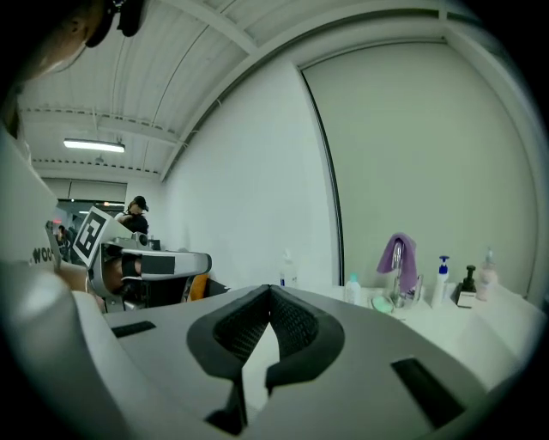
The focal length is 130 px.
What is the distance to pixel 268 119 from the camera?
0.76 m

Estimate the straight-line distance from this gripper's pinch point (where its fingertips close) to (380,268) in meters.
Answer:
0.42

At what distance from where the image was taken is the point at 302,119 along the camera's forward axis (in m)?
0.61

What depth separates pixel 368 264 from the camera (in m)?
0.57

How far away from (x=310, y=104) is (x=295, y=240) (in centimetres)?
85.9

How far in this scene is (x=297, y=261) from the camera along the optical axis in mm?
625

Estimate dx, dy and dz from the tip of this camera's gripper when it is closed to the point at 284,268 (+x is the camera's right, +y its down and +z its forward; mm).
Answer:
(51, 118, 347)

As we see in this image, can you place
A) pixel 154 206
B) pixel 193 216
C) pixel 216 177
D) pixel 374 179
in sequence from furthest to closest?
pixel 154 206 → pixel 193 216 → pixel 216 177 → pixel 374 179

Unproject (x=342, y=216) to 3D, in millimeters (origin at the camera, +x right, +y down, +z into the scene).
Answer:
(386, -29, 658)

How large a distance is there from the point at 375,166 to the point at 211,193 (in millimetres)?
1282

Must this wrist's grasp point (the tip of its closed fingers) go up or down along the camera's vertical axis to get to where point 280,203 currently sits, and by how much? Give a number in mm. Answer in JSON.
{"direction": "up", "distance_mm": 151}

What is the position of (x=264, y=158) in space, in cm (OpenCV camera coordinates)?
(-4.9, -39.6, 76.8)

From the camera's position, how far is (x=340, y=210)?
663mm

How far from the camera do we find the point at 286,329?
0.08 meters

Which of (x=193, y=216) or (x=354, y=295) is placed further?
(x=193, y=216)

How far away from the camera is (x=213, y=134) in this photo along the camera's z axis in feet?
4.10

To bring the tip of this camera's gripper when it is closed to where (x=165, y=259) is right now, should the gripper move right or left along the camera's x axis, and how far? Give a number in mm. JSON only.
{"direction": "left", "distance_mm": 106}

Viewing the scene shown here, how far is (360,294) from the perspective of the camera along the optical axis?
41.1 cm

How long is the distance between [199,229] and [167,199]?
1989 millimetres

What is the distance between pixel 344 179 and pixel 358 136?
28.0 cm

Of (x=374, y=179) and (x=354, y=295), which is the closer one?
(x=354, y=295)

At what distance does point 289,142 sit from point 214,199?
822 millimetres

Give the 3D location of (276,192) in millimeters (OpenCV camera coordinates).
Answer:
(24, -158, 709)

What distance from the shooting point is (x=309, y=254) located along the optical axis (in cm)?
58.9

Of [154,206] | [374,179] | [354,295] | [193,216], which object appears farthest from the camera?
[154,206]

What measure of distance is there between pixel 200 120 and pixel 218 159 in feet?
3.73

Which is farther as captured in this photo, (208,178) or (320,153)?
(208,178)
